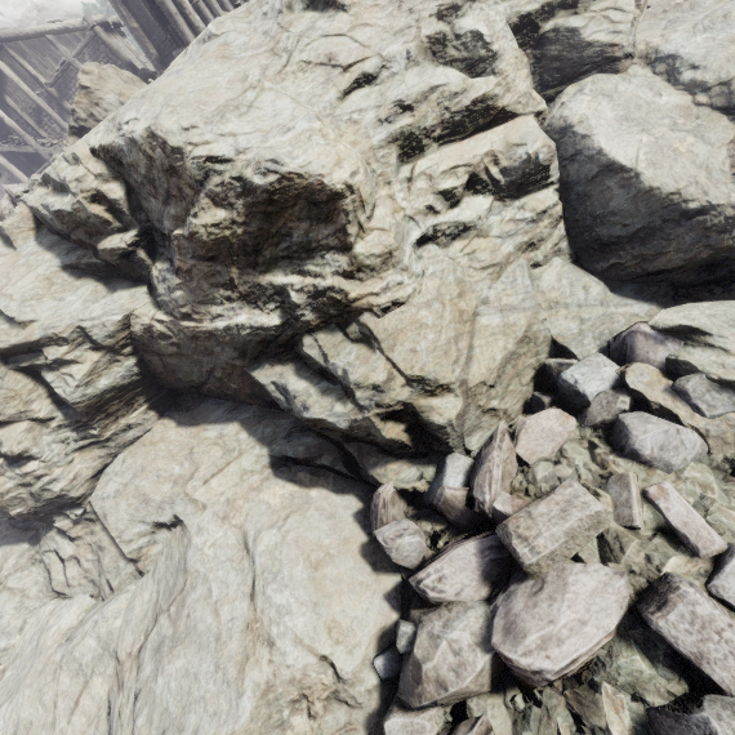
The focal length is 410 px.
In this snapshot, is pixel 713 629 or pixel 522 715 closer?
pixel 713 629

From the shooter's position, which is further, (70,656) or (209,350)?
(70,656)

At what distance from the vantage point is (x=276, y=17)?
5959mm

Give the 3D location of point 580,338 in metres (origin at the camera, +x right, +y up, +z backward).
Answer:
(2.88, 0.38, -5.72)

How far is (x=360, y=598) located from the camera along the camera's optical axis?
532 cm

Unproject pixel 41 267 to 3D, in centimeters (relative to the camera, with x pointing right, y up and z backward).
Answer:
(-528, 161, -656)

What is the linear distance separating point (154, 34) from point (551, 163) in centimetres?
2172

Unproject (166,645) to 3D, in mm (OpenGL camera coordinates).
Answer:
(-2856, -3957, -5629)

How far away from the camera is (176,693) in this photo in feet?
16.4

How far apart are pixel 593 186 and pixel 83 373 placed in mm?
8173

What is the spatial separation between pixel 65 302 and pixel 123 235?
158 centimetres

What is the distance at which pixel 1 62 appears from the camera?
75.1 feet

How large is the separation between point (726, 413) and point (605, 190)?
329 centimetres

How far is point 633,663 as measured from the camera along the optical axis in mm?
3606

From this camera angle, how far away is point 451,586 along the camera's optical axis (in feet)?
14.8

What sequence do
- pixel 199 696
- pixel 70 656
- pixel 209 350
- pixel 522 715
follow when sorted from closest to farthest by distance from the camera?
pixel 522 715, pixel 199 696, pixel 209 350, pixel 70 656

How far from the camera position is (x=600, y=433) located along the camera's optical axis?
5.03 metres

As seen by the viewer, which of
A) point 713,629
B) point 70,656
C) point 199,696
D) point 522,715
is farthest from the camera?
point 70,656

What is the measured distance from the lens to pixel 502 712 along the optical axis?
13.3 feet

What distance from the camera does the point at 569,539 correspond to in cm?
407

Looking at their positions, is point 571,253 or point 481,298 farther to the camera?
point 571,253

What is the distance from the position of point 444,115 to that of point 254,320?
12.2 feet

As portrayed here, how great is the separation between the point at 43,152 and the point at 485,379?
32.4 m
